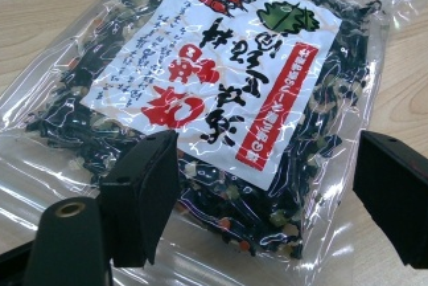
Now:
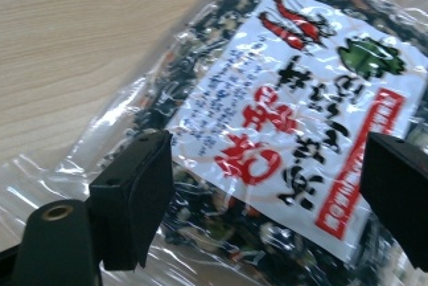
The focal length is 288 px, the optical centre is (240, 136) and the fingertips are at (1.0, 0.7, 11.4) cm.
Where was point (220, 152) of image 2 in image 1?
[147, 103]
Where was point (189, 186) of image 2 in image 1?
[115, 133]
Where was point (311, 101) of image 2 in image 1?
[233, 54]
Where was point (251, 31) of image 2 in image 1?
out of view
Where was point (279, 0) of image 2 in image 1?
out of view
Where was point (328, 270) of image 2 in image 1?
[251, 200]
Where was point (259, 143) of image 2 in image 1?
[184, 93]
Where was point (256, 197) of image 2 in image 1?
[180, 139]
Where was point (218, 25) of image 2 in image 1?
out of view
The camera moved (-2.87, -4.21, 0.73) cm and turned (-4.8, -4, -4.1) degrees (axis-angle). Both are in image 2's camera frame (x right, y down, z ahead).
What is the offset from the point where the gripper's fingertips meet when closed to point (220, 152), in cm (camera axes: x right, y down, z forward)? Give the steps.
Same point in image 1: (147, 103)
Lens distortion: small
With the camera's turn undone = (147, 103) rotated by (4.8, 4, 4.1) degrees = (171, 73)
Shift in y = 73 - 152 = -79 px
Pixels from centre = 73 - 136 = -63 px
Depth = (focal length × move down - pixels from centre × move ahead) / shift = (288 × (-4.21) - (-63) × 0.73) / (-79) = (-1212.48 - (-45.99)) / (-79) = -1166.49 / (-79) = 14.8 cm
Right of the camera = (x - centre x) × depth / focal length = (220 - 240) × 14.8 / 288 = -1.0 cm
Down from the camera = (y - centre y) × depth / focal length = (152 - 136) × 14.8 / 288 = 0.8 cm
From the fingertips = (right, down, depth) - fingertips = (-1.0, 0.8, 14.8) - (1.0, 0.7, 11.4) = (-2.0, 0.1, 3.4) cm
If I closed now, would that point be between the fingertips? no
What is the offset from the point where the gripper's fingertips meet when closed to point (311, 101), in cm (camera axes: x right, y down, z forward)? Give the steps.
Same point in image 1: (233, 54)
Lens distortion: small
With the camera's turn undone = (233, 54) rotated by (4.8, 4, 4.1) degrees = (260, 28)
Shift in y = 28 - 101 = -73 px
Pixels from centre = 28 - 136 = -108 px
Depth = (focal length × move down - pixels from centre × move ahead) / shift = (288 × (-4.21) - (-108) × 0.73) / (-73) = (-1212.48 - (-78.84)) / (-73) = -1133.64 / (-73) = 15.5 cm
Right of the camera = (x - centre x) × depth / focal length = (311 - 240) × 15.5 / 288 = 3.8 cm
Down from the camera = (y - centre y) × depth / focal length = (101 - 136) × 15.5 / 288 = -1.9 cm
From the fingertips = (right, down, depth) - fingertips = (3.8, -1.9, 15.5) - (1.0, 0.7, 11.4) = (2.8, -2.6, 4.1) cm
If I closed now, would that point be between the fingertips? no
